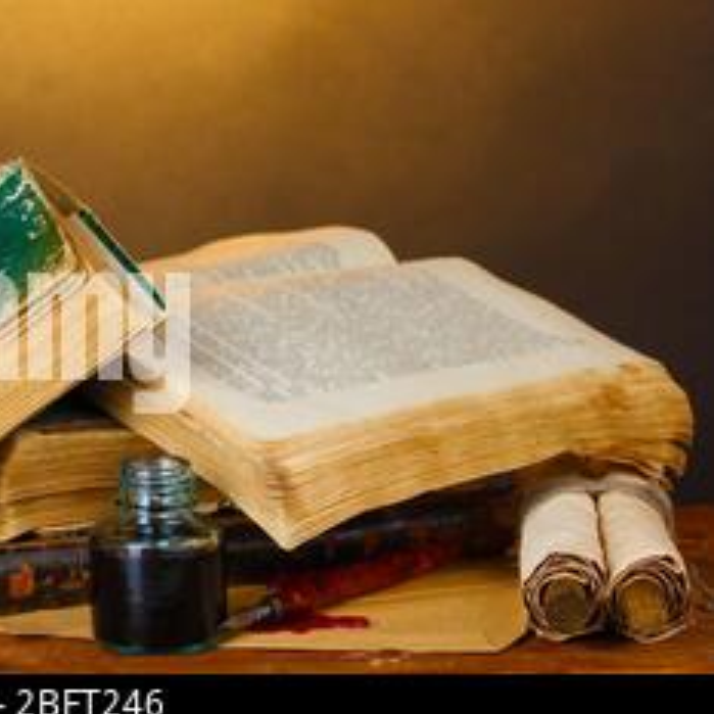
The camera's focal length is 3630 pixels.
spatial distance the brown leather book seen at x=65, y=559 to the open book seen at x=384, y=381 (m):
0.136
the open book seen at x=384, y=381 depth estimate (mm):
1343
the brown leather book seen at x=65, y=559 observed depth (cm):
132.5
